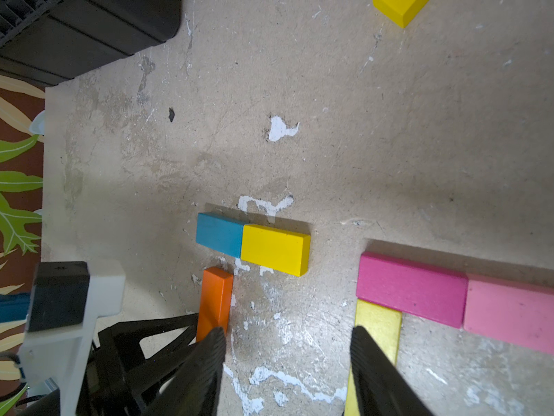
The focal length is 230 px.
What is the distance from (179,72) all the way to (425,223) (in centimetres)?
29.0

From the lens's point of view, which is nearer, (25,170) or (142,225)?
(142,225)

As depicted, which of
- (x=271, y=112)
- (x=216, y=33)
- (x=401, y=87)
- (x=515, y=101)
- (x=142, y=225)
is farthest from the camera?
(x=142, y=225)

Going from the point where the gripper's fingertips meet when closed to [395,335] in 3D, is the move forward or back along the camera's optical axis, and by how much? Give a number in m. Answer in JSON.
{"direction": "forward", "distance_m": 0.054}

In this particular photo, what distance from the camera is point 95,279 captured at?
151 mm

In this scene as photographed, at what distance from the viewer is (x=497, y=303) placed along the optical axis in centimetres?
12.2

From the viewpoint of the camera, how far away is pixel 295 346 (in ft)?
0.668

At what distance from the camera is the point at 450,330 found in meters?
0.146

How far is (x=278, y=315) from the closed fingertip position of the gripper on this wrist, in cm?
12.4

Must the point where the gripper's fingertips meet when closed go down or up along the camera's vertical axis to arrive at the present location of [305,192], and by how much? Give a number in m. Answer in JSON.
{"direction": "up", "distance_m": 0.062}

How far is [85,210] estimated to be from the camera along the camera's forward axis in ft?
1.323

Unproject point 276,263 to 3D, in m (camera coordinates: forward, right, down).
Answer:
(0.195, 0.000, 0.043)

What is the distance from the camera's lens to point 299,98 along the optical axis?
198 mm

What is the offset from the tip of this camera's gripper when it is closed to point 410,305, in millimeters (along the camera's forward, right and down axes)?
(49, 80, 7)

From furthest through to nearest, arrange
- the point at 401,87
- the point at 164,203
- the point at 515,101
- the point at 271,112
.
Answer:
the point at 164,203 → the point at 271,112 → the point at 401,87 → the point at 515,101

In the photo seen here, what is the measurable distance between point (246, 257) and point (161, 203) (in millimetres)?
152

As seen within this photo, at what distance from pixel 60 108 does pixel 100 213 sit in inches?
9.07

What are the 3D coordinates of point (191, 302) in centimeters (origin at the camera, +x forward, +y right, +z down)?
(27.1, -9.6, 10.0)

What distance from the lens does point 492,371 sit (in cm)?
13.6

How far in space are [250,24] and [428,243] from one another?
0.764 feet

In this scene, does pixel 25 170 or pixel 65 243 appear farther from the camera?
pixel 25 170

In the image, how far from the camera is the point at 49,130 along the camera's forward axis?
0.475 meters

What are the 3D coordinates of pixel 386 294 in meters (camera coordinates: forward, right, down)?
(0.152, 0.072, 0.053)

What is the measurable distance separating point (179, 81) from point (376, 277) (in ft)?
0.924

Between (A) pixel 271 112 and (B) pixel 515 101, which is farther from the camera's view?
(A) pixel 271 112

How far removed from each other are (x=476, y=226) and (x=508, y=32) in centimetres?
10.5

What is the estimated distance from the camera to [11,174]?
499 millimetres
